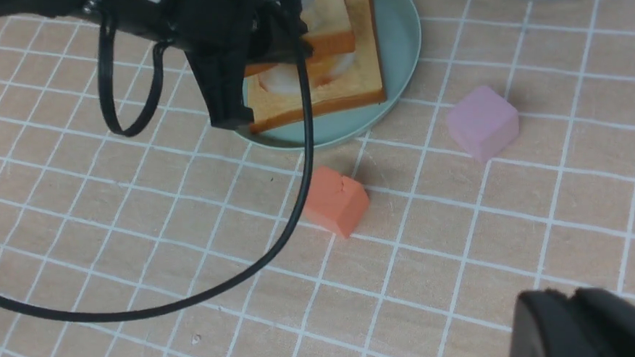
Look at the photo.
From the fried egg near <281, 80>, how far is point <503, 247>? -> 0.208 m.
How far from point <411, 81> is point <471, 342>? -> 0.213 m.
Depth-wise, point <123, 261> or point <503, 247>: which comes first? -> Point <503, 247>.
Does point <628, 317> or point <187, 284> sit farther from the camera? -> Point <187, 284>.
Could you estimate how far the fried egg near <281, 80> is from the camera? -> 0.513 m.
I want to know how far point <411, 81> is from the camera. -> 0.533 m.
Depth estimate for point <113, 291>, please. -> 0.526 m.
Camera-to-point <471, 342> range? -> 0.430 m.
